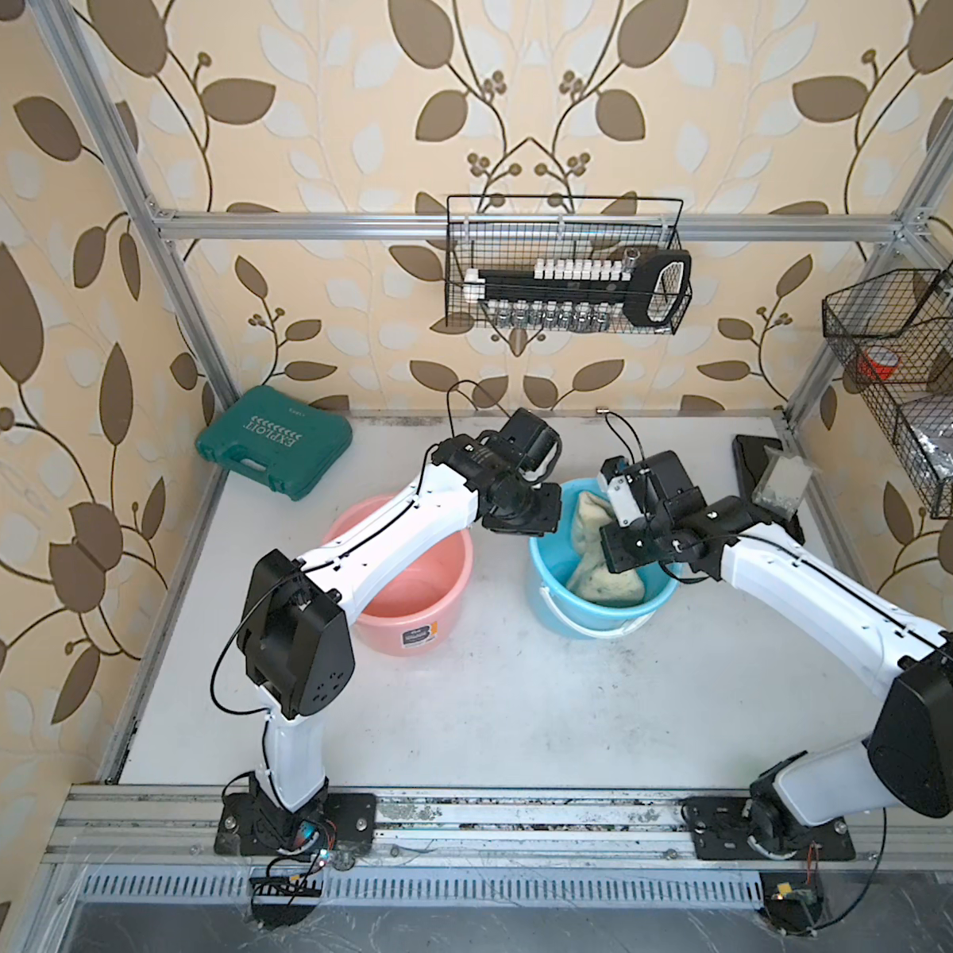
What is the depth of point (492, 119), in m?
0.833
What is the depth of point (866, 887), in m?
0.705
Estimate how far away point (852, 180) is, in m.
0.897
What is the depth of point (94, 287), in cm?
82.1
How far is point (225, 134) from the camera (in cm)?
84.5
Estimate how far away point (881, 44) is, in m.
0.765
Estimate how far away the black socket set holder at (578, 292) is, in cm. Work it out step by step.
Endpoints: (578, 258), (578, 326)
Real size ≈ 10.1 cm
Apparent size = 326 - 258 = 68 px
Focal length ≈ 580 px
Depth = focal length × real size / apparent size = 580 × 10.1 / 68 = 86.1 cm
